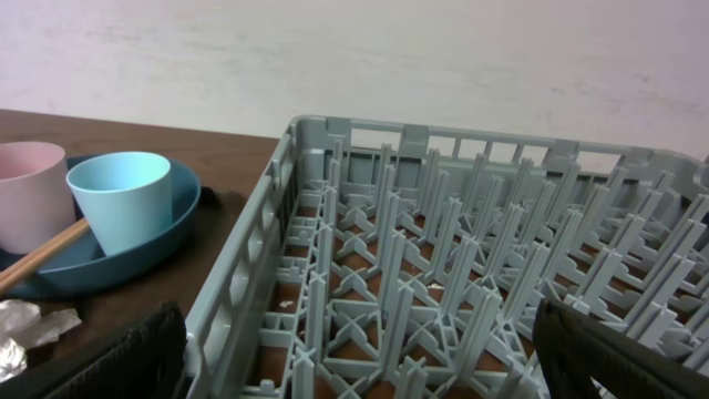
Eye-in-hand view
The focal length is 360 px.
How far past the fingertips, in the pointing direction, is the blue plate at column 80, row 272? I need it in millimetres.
About 142 millimetres.

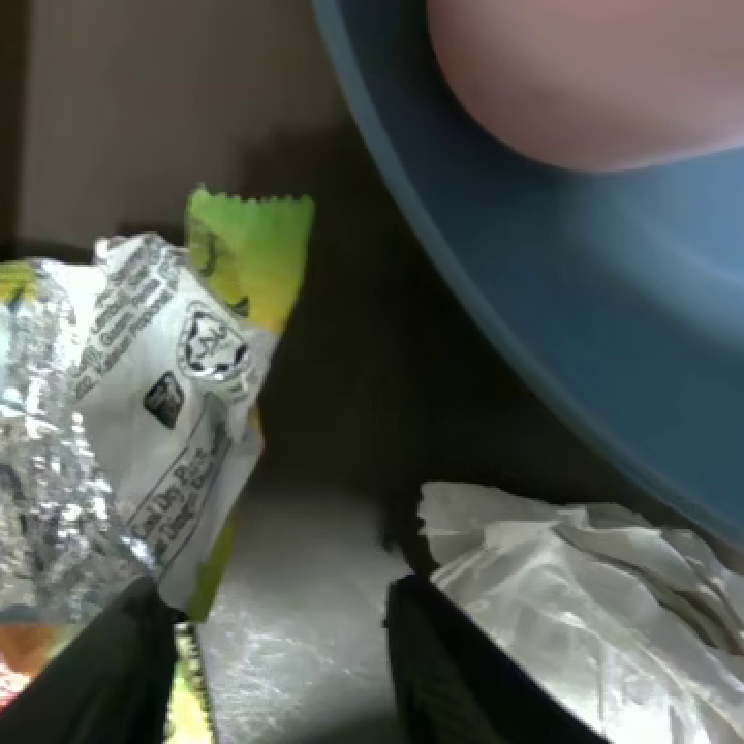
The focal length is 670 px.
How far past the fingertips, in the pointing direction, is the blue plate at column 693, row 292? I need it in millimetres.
About 41 millimetres.

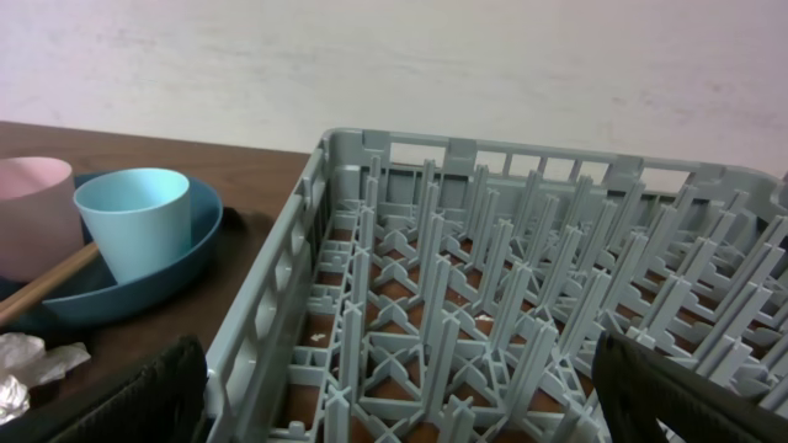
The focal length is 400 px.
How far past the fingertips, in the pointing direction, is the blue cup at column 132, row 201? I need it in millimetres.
About 226 millimetres.

